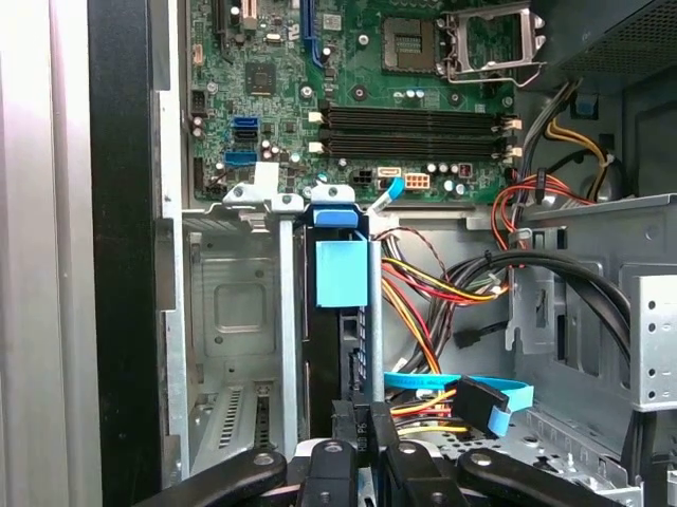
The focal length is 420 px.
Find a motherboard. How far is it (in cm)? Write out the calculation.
Pixel: (325, 90)
Opposite edges: (188, 101), (512, 101)
Size in pixels = 512 - 188 = 324 px
Physical size ~ 24.1 cm
Depth = focal length * physical size / size in pixels = 420 * 24.1 / 324 = 31.2 cm
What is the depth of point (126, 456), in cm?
13.7
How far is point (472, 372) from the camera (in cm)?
34.1
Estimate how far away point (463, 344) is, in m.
0.34
